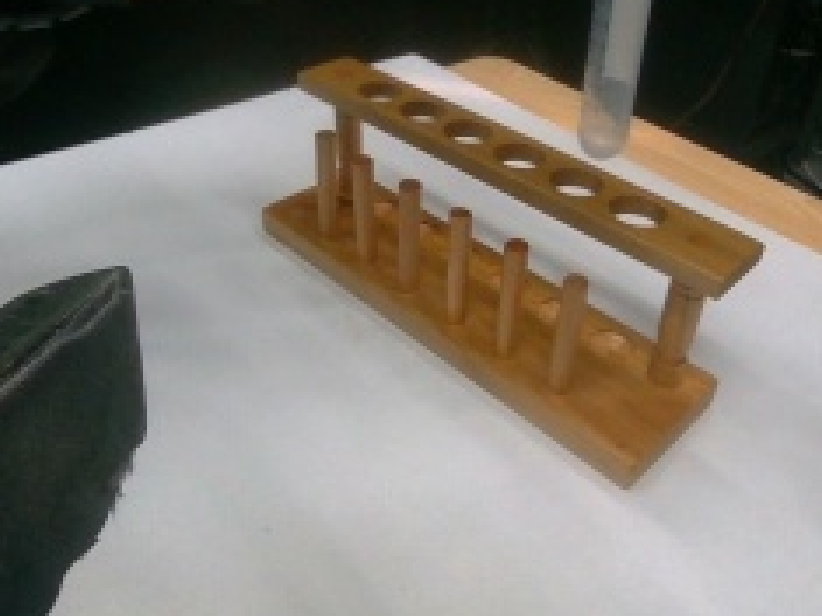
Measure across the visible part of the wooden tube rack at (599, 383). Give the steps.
True size ≈ 10.4 cm
Edge pixels: (449, 360), (546, 147)
Apparent size = √((546 - 449)² + (360 - 147)²) = 234 px
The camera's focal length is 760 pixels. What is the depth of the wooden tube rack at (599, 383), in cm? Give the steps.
Depth = focal length · true size / apparent size = 760 · 10.4 / 234 = 33.8 cm
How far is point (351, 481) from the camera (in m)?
0.29
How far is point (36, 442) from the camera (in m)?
0.07
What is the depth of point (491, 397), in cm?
33.2
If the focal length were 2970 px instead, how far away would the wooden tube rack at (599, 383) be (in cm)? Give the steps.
Depth = focal length · true size / apparent size = 2970 · 10.4 / 234 = 132.0 cm
